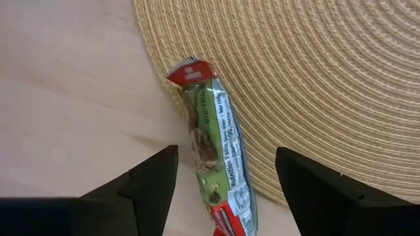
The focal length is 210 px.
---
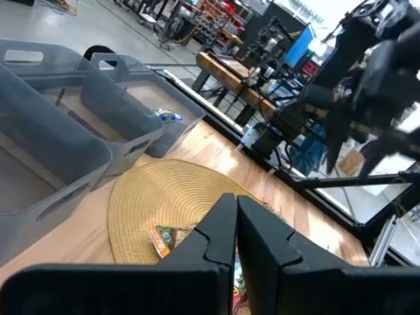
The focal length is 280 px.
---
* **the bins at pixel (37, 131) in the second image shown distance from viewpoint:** 31.0 cm
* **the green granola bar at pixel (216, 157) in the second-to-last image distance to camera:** 12.2 cm
